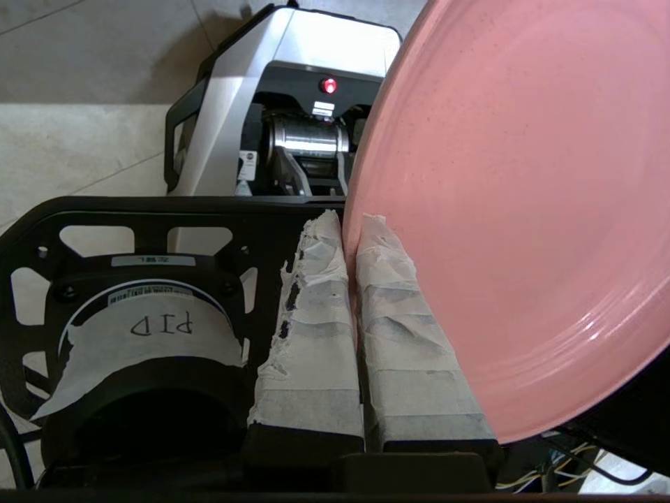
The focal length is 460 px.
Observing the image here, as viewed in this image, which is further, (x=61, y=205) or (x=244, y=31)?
(x=244, y=31)

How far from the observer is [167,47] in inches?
37.40

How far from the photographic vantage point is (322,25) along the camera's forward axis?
809mm

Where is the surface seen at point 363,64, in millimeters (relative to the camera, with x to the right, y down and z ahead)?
(52, -355, 868)

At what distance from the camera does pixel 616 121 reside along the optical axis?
186 millimetres

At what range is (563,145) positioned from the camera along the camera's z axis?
181 mm

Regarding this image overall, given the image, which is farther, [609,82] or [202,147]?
[202,147]

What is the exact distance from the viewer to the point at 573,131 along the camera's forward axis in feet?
0.589

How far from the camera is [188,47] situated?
965mm

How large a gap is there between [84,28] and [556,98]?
0.995 meters

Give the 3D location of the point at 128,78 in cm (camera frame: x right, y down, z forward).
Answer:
(-44.5, -37.1, 94.7)

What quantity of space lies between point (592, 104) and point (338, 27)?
735 mm

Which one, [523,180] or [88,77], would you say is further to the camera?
[88,77]

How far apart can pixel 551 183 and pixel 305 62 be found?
2.391ft

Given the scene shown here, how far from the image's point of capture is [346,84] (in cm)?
87.5

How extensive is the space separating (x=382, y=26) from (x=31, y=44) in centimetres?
68.2

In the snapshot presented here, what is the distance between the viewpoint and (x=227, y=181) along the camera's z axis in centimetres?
87.9

